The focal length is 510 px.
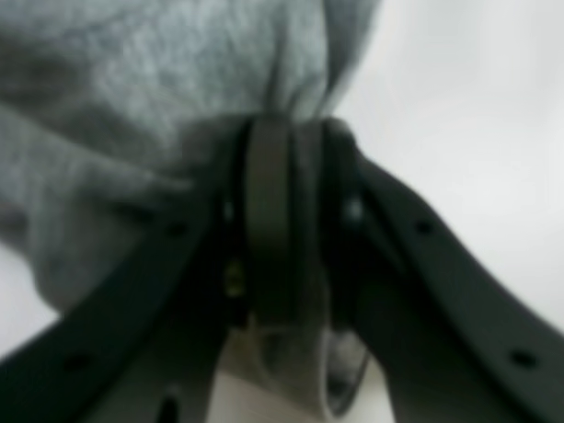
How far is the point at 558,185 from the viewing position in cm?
11.8

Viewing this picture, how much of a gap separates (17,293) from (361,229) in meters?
0.088

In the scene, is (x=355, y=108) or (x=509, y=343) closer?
(x=509, y=343)

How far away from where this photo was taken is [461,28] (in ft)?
0.367

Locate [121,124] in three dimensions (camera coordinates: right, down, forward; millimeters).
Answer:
(-35, -19, 111)

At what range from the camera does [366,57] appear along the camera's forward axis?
11.2 cm

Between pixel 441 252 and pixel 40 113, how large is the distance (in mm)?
91

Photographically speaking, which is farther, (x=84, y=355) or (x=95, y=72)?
(x=95, y=72)

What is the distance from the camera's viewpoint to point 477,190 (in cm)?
11.9

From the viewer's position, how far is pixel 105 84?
0.110m

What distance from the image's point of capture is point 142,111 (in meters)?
0.110

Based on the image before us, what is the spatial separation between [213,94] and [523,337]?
80 millimetres

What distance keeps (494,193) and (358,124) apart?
3.7cm

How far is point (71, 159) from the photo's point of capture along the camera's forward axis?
0.111m

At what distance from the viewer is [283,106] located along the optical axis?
112mm

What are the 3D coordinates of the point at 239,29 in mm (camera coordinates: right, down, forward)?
(-9, -40, 110)

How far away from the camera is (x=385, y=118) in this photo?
11.6 cm

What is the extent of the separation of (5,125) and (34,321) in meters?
0.049

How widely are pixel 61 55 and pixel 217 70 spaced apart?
0.112 ft

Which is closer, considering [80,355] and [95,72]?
[80,355]

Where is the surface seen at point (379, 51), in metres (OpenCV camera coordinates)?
(0.022, -0.037, 0.113)
